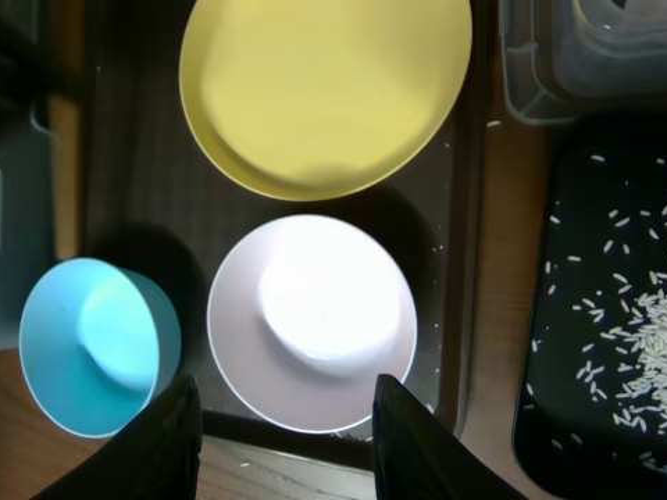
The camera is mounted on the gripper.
Give me the range from the camera to the white bowl at pixel (x=313, y=322).
1) 1798 millimeters 2) 980 millimeters 3) 291 millimeters 4) 534 millimeters
-> 3)
Say whether the arm needs to shift left or right to align with the white bowl at pixel (x=313, y=322).
1) left 2) right
-> 2)
